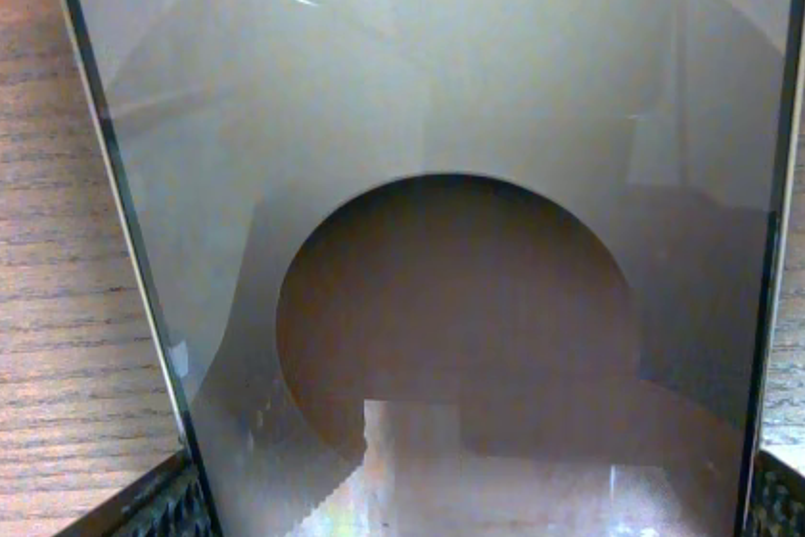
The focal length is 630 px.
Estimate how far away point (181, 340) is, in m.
0.077
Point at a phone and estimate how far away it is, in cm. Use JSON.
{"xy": [445, 119], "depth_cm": 6.6}
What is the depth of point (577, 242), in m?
0.072
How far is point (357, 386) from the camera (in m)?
0.079
